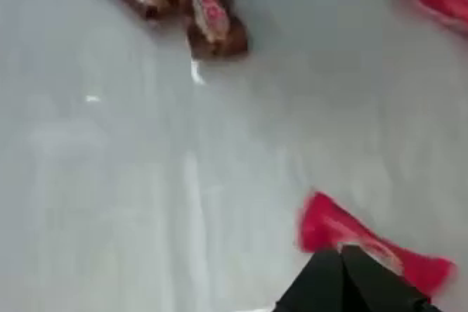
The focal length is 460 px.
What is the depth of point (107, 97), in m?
0.301
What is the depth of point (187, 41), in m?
0.310
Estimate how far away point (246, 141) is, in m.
0.291
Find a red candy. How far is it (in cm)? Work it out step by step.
Location: (330, 231)
Edge pixels: (302, 216), (437, 288)
Span in pixels = sqrt((437 - 302)^2 + (288 - 216)^2) = 153 px
Real span ≈ 8.8 cm
Depth = focal length * real span / span in pixels = 460 * 8.8 / 153 = 26.5 cm
